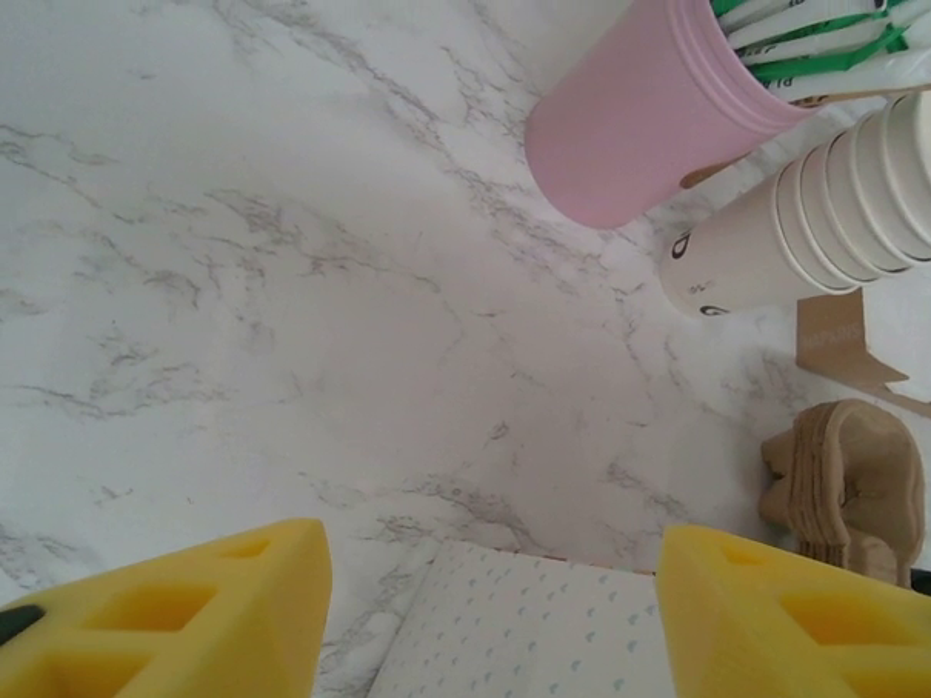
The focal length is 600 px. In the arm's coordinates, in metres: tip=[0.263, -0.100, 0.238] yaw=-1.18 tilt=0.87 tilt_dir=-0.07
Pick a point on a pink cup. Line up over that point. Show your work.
Pink cup: pixel (662, 103)
Going straight down, the gripper lands at: (279, 523)
Gap right in the picture ≈ 0.152 m
Gap up in the picture ≈ 0.213 m
Picture right, in the arm's axes = (cos(yaw), sin(yaw)) = (cos(-1.18), sin(-1.18)) = (0.381, -0.925)
Picture up, in the arm's axes = (-sin(yaw), cos(yaw)) = (0.925, 0.381)
Move = gap right × picture right + gap up × picture up = 0.152 × (0.381, -0.925) + 0.213 × (0.925, 0.381) = (0.255, -0.059) m
Target = tip + move = (0.263, -0.100) + (0.255, -0.059) = (0.518, -0.159) m
Length of the move = √(0.255² + (-0.059)²) = 0.262 m
Lined up already (within 0.02 m)? 0.262 ≥ 0.02, so no
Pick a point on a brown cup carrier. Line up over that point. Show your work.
Brown cup carrier: pixel (853, 534)
Going straight down, the gripper lands at: (279, 523)
Gap right in the picture ≈ 0.343 m
Gap up in the picture ≈ -0.003 m
Picture right, in the arm's axes = (cos(yaw), sin(yaw)) = (cos(-1.18), sin(-1.18)) = (0.381, -0.925)
Picture up, in the arm's axes = (-sin(yaw), cos(yaw)) = (0.925, 0.381)
Move = gap right × picture right + gap up × picture up = 0.343 × (0.381, -0.925) + (-0.003) × (0.925, 0.381) = (0.128, -0.318) m
Target = tip + move = (0.263, -0.100) + (0.128, -0.318) = (0.391, -0.418) m
Length of the move = √(0.128² + (-0.318)²) = 0.343 m
Lined up already (within 0.02 m)? 0.343 ≥ 0.02, so no
